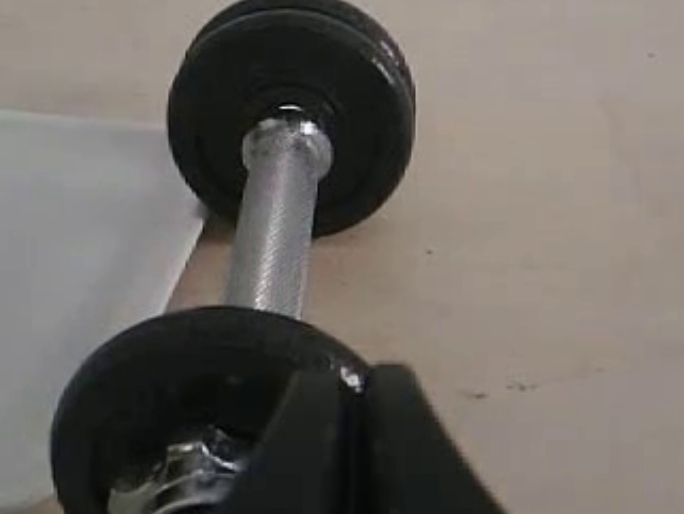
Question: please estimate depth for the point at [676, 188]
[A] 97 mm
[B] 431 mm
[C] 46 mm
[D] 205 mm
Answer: B

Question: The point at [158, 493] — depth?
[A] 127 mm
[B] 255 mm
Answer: B

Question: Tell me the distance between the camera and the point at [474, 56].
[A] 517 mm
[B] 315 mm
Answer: A

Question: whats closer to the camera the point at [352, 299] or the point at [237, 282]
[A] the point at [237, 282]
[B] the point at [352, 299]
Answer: A

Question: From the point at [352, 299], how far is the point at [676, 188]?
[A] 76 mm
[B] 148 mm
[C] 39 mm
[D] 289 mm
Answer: B

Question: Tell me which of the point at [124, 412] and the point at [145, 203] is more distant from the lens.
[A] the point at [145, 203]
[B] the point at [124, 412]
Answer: A

